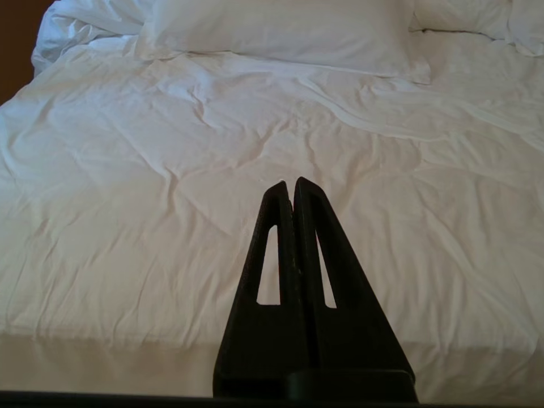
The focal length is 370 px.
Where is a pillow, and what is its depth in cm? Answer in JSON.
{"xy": [347, 34], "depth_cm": 92.2}
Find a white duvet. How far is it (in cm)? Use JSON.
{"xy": [75, 221], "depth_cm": 57.2}
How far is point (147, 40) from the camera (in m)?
1.06
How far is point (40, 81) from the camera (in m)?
0.98
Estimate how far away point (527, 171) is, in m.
0.62
